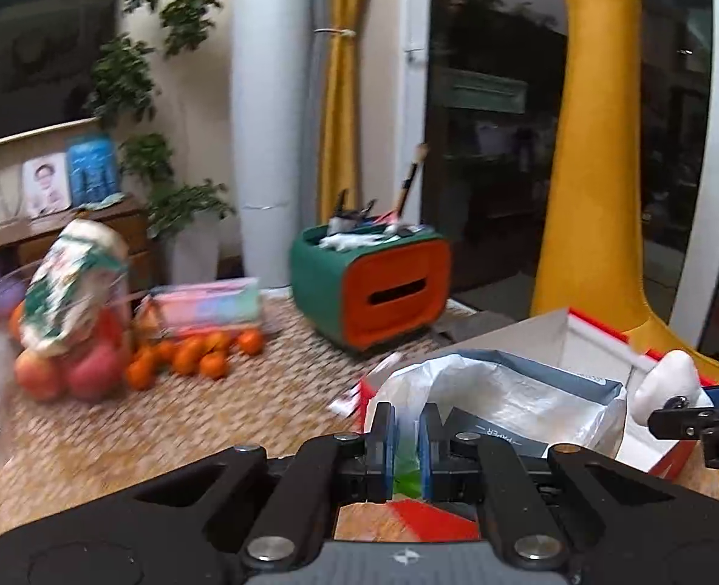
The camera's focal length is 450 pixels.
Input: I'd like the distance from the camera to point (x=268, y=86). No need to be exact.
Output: 1.6 metres
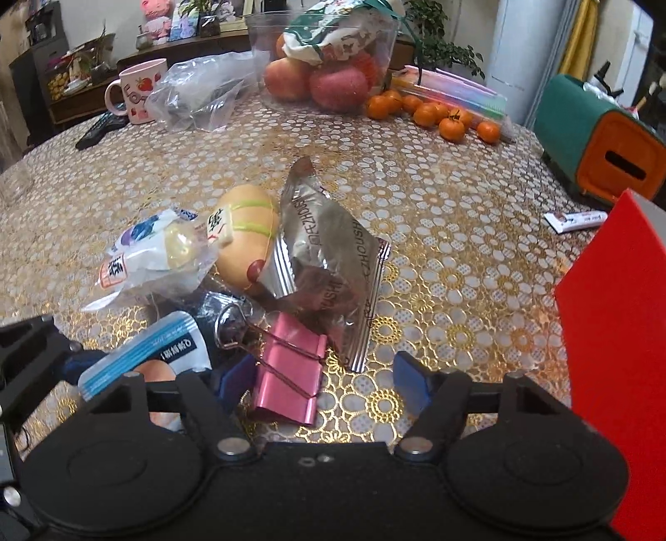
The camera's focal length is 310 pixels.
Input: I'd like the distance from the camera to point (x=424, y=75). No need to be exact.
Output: 0.4 metres
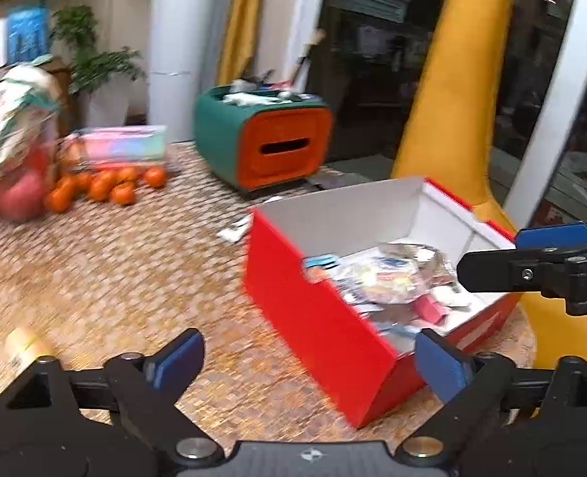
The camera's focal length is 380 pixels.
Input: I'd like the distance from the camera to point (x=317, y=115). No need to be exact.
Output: 0.6 metres
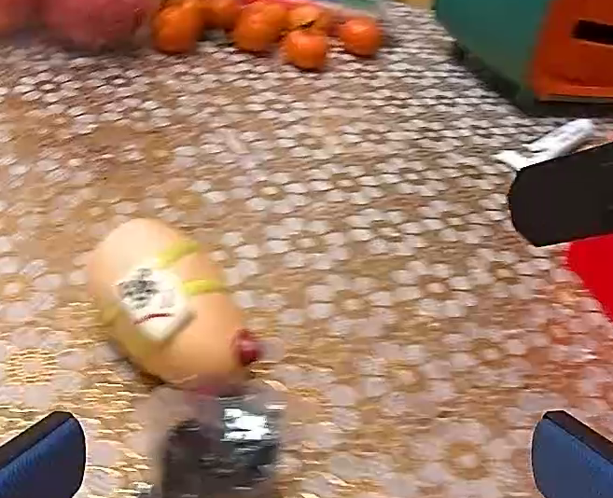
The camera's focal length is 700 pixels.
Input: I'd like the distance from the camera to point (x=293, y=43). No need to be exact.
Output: 0.5 metres
